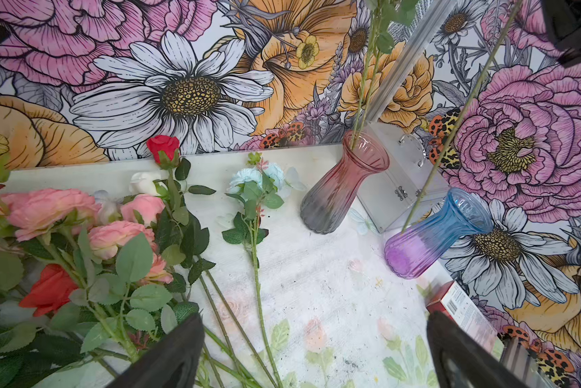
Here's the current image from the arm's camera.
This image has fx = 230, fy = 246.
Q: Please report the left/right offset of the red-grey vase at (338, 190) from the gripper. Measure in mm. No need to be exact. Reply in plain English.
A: In the left-right direction, the red-grey vase at (338, 190) is displaced from the claw by 40 millimeters to the right.
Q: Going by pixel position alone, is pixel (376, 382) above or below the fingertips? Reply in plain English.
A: In the image, pixel (376, 382) is below the fingertips.
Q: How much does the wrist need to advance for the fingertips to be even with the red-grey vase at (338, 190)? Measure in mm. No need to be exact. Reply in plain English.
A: The red-grey vase at (338, 190) lies ahead of the gripper tips, along the gripper axis, by 349 millimeters.
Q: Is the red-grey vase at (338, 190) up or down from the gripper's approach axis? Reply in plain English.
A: To aim directly at the red-grey vase at (338, 190), the end effector must shift, in its own frame, down.
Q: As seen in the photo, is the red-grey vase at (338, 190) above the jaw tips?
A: Yes.
